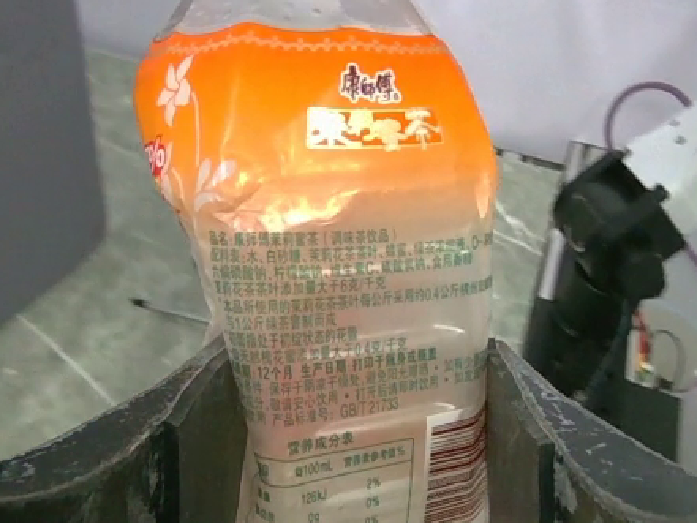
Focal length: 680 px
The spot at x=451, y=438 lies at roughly 8.9 centimeters from the camera.
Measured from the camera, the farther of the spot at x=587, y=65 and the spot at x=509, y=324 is the spot at x=587, y=65.
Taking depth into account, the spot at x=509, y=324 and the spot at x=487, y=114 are 31.8 centimeters apart.
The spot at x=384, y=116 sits 11.6 centimeters from the camera.
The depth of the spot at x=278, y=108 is 11.4 centimeters.
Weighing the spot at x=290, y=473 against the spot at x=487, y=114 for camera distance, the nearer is the spot at x=290, y=473.
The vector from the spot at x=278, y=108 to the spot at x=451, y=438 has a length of 6.0 centimeters.
